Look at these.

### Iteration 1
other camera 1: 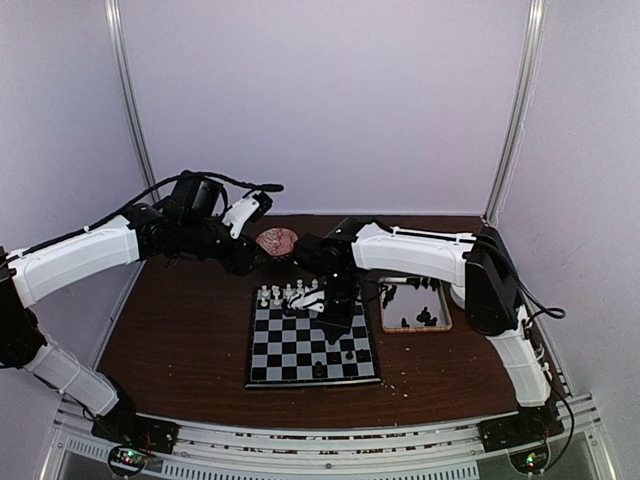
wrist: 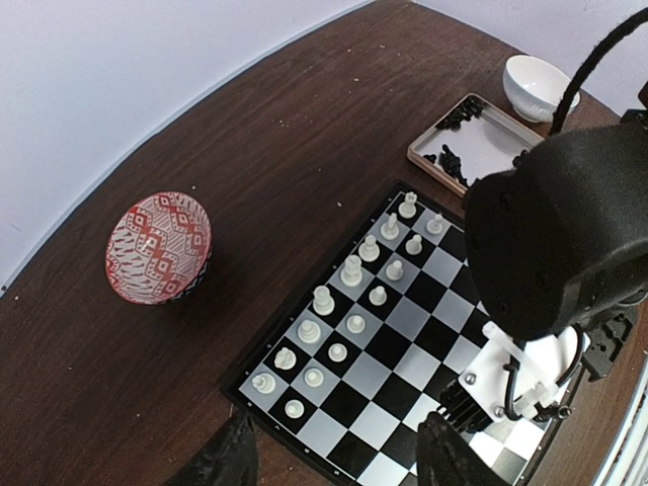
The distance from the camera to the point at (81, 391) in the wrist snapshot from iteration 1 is 28 cm.

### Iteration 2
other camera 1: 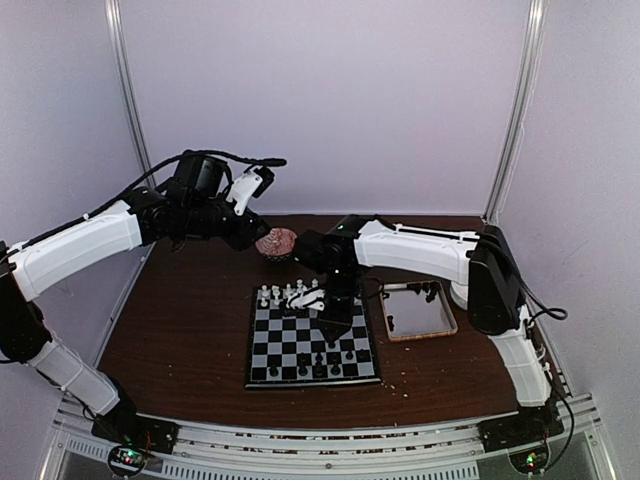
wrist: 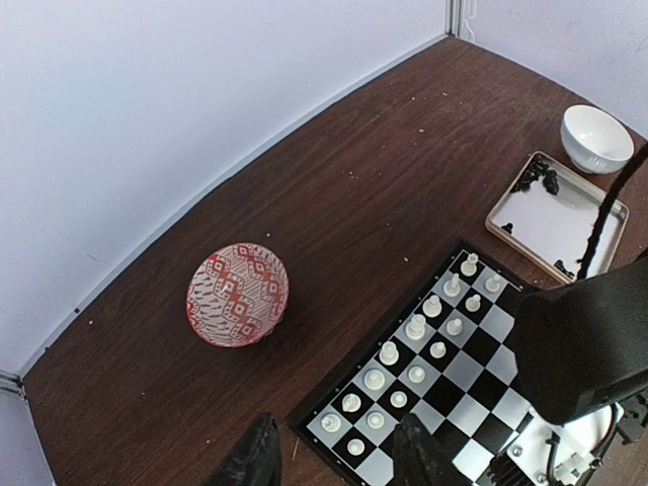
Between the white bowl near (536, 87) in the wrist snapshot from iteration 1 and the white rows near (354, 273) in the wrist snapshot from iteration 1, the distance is 42 cm.

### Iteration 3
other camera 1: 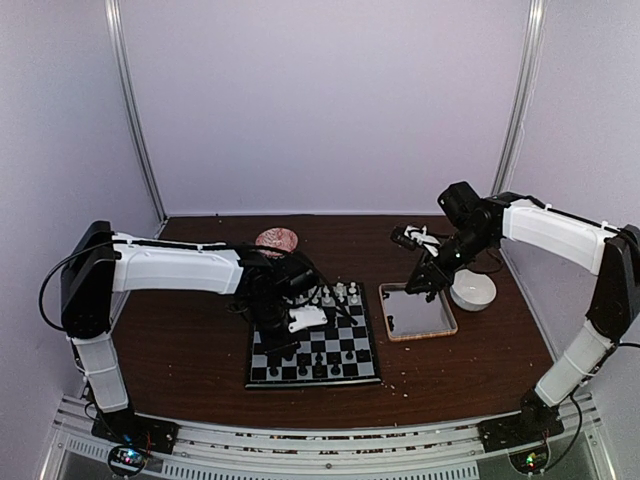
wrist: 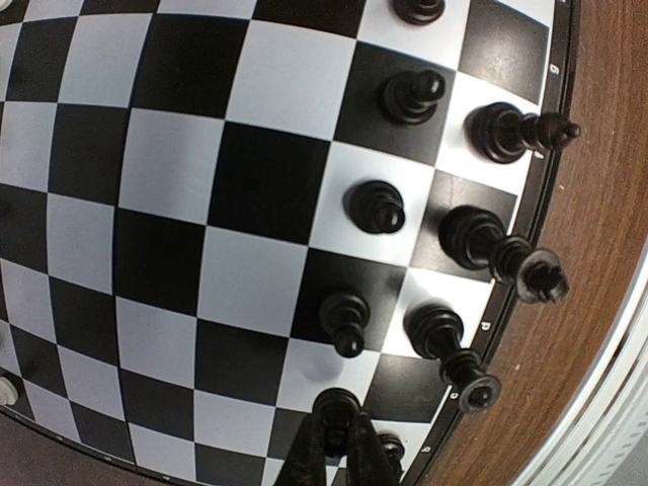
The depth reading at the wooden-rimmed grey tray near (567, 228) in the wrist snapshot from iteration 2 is 38 cm.
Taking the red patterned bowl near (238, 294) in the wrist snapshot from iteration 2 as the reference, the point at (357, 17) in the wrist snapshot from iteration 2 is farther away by 11 cm.
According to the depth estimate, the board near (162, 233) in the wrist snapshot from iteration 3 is 10 cm from the camera.
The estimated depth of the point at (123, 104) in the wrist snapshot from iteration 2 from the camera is 35 cm.
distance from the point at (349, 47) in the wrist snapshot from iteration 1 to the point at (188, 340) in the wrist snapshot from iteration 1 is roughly 51 cm
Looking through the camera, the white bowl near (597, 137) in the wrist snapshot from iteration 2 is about 40 cm away.
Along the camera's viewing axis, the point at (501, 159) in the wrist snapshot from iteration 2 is 45 cm out.
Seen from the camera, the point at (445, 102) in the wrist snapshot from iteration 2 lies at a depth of 52 cm.
